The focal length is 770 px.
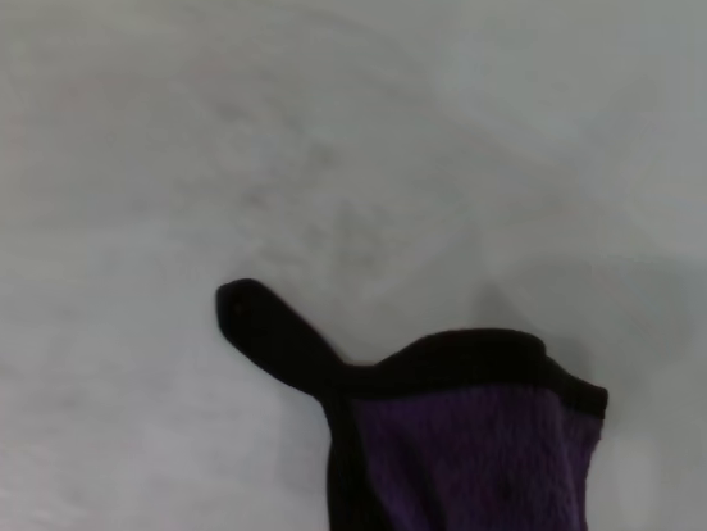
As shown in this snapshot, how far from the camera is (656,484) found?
227 millimetres

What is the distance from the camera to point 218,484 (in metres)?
0.222

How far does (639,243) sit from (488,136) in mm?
54

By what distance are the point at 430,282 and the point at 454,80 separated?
0.197 feet

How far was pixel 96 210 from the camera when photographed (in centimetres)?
22.3

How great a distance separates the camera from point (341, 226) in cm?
22.5

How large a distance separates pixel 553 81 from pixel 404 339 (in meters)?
0.088

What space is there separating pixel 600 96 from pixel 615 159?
0.019 m

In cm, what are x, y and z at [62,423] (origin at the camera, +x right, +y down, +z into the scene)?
(-8.2, 4.4, 21.9)

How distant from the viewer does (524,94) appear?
0.754 feet

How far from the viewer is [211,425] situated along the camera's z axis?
0.223 m

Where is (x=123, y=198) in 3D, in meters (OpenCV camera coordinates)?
(-0.067, -0.019, 0.224)

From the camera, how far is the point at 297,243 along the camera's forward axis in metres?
0.224

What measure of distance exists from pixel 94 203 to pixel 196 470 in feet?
0.268

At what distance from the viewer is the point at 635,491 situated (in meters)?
0.225

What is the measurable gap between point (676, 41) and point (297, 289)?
13.6cm

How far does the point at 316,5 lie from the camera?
22.7 cm

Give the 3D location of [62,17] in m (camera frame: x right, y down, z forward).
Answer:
(-0.084, -0.072, 0.225)
